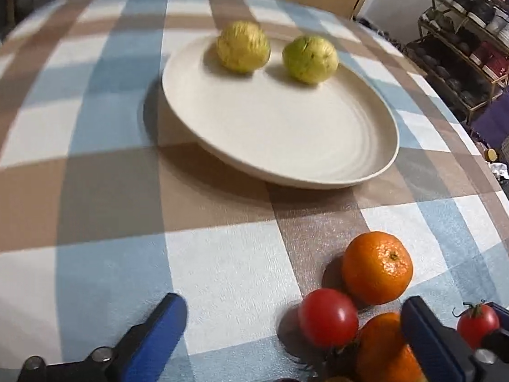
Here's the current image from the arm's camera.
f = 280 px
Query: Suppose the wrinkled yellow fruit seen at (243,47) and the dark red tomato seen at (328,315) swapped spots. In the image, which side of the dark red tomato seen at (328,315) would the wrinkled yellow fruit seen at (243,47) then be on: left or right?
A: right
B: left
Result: A
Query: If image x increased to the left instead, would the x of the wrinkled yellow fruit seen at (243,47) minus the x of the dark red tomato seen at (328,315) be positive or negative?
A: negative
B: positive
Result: B
